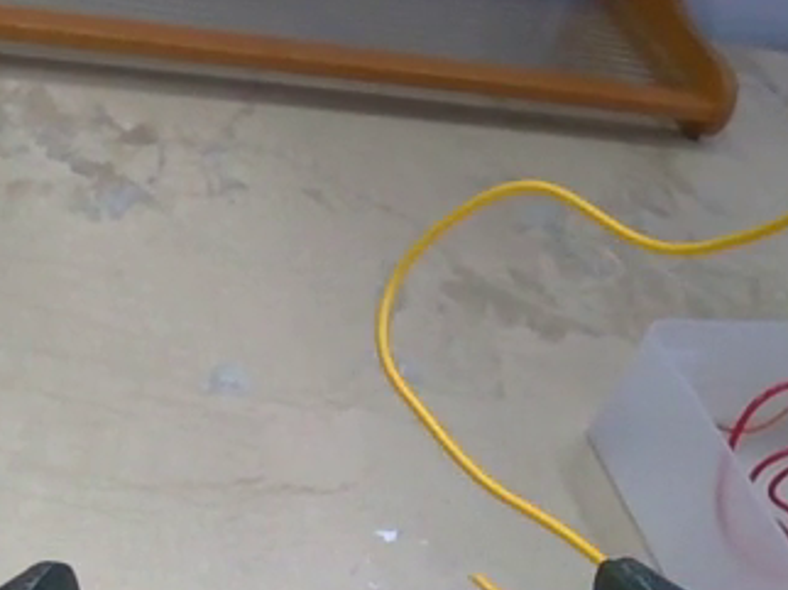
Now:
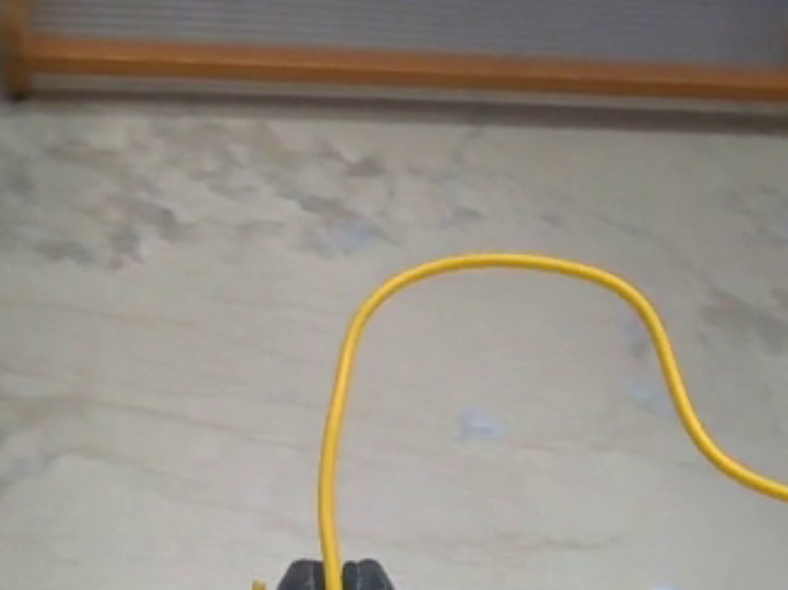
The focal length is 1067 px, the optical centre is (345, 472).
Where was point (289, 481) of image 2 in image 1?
[42, 426]
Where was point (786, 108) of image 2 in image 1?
[539, 107]
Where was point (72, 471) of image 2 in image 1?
out of view
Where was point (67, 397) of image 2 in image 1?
out of view
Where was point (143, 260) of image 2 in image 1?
out of view
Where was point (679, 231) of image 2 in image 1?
[431, 212]
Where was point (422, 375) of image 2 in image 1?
[178, 333]
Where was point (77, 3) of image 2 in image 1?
out of view
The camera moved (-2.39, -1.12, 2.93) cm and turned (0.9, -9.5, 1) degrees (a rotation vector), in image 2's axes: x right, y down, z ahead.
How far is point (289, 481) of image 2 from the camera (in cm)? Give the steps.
Match in image 1: (42, 426)
Lens distortion: small
Without the rotation = (42, 426) rotated by (-0.9, 9.5, -1) degrees = (226, 448)
Disparity in x = 226 - 289 = -63 px
Pixels from centre = 226 - 345 = -119 px
Depth = (focal length * move right - pixels from centre * move ahead) / disparity = (1067 * (-2.39) - (-119) * 2.93) / (-63) = (-2550.13 - (-348.67)) / (-63) = -2201.46 / (-63) = 34.9 cm
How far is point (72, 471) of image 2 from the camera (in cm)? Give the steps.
Match in image 1: out of view, so can't triangulate
Depth by eye ≈ 33.3 cm
